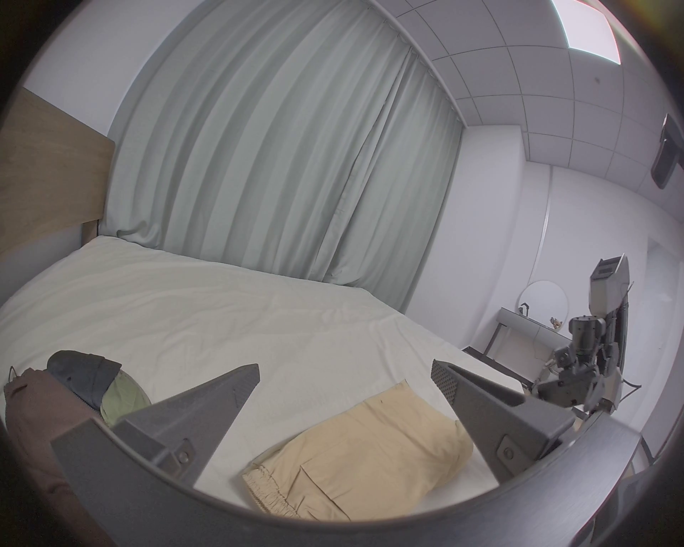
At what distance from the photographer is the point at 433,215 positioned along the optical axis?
6.411 feet

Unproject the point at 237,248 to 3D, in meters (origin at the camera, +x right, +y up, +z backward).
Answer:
(-0.629, 0.153, -1.021)

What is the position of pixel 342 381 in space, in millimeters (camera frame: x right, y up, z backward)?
(2, -282, -447)

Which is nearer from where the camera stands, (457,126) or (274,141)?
(274,141)

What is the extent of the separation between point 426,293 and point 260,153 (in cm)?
211.6

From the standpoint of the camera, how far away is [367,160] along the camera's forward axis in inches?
48.31

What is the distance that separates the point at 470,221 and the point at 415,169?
89.0cm

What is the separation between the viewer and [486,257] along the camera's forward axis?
170.7 centimetres

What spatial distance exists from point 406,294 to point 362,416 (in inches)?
81.27

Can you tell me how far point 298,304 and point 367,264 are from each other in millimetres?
935

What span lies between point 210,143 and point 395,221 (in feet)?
5.064

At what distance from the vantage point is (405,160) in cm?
147.2

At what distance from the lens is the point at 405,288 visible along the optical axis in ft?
6.880

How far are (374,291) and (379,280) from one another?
0.428 ft

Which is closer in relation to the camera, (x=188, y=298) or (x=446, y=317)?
(x=188, y=298)

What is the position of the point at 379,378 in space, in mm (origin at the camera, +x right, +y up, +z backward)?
(114, -313, -503)

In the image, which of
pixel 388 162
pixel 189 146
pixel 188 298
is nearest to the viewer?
pixel 188 298

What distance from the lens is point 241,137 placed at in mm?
776

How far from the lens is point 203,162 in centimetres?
74.0

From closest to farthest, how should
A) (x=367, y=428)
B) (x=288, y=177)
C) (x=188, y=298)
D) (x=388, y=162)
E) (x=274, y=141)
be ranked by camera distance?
(x=367, y=428) → (x=188, y=298) → (x=274, y=141) → (x=288, y=177) → (x=388, y=162)

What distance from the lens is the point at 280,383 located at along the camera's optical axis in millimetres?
366

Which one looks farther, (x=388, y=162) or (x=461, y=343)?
(x=461, y=343)

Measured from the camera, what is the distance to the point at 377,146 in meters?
1.253
